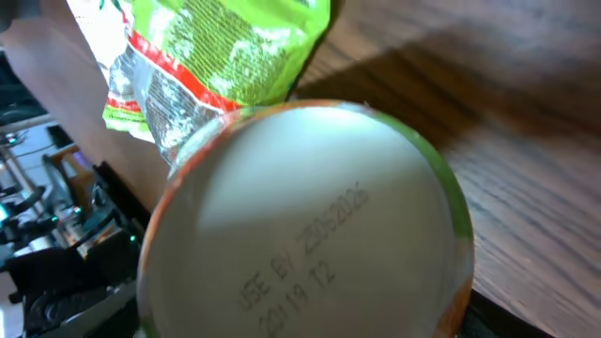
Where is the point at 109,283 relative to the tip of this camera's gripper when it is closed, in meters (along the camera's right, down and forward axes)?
(-0.238, 0.111, 0.287)

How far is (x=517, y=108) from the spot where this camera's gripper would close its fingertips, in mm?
92

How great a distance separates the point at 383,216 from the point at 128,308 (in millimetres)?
61

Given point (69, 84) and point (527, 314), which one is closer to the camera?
point (527, 314)

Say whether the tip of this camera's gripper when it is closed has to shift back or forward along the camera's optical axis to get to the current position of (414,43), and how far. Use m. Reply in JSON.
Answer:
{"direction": "forward", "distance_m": 0.018}

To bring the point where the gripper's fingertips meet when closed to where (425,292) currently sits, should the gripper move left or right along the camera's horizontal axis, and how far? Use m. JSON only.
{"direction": "right", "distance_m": 0.030}

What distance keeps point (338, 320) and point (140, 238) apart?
41.8cm

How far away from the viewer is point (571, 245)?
0.354 feet

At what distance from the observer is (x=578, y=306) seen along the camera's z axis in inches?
4.53

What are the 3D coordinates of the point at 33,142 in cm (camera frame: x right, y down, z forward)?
(-212.7, -20.6, 242.7)

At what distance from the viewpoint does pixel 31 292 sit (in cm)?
32.2

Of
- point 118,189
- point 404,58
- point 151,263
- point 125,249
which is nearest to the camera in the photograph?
point 151,263

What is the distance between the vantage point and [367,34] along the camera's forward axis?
122 millimetres

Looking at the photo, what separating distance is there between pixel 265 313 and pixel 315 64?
114 mm

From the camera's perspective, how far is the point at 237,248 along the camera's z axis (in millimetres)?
66

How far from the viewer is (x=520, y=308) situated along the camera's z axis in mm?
131

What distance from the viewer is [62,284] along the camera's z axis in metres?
0.343

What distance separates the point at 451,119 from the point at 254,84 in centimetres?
8.6

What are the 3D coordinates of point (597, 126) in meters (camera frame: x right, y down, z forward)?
(0.090, -0.012, 0.090)

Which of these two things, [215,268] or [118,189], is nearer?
[215,268]

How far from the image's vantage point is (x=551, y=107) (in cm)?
9.5

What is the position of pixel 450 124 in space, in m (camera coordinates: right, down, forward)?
(0.059, -0.017, 0.117)

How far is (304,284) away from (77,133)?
0.597 meters

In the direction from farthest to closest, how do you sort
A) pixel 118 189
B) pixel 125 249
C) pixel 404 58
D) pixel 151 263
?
pixel 118 189 > pixel 125 249 > pixel 404 58 > pixel 151 263

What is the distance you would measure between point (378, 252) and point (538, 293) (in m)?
0.099

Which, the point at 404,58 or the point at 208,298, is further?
the point at 404,58

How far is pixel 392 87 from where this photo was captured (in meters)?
0.126
